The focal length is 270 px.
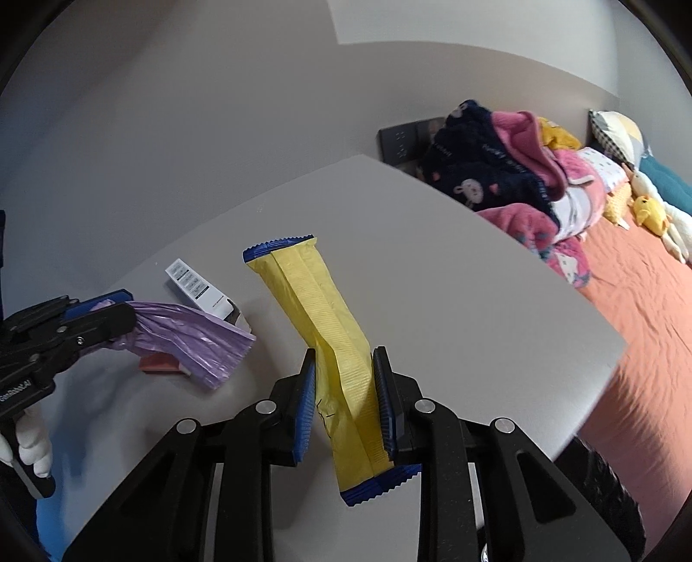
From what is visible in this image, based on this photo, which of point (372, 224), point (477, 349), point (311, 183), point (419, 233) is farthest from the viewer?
point (311, 183)

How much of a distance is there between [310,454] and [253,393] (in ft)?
0.223

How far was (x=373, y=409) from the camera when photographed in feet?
0.313

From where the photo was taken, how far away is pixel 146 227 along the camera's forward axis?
34.2 centimetres

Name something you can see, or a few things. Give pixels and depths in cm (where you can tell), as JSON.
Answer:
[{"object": "dark wall socket panel", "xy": [402, 140], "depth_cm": 45.7}, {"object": "orange cover", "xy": [639, 303]}]

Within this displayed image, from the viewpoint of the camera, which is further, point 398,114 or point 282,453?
point 398,114

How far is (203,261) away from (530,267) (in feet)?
1.272

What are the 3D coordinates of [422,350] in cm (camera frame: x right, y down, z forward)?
(5.6, 4.5, 18.8)

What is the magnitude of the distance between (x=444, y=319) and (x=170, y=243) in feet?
1.437

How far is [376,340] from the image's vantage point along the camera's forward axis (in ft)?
0.659

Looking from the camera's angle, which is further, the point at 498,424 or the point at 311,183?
the point at 311,183

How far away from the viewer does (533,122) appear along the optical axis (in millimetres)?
284

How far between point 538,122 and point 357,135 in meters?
0.323

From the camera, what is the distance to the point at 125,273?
362mm

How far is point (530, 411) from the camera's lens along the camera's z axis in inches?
5.38

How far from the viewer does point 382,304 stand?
0.222m

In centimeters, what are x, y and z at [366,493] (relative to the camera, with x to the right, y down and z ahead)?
(0.8, 7.8, 8.0)

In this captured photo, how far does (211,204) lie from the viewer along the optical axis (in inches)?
15.11
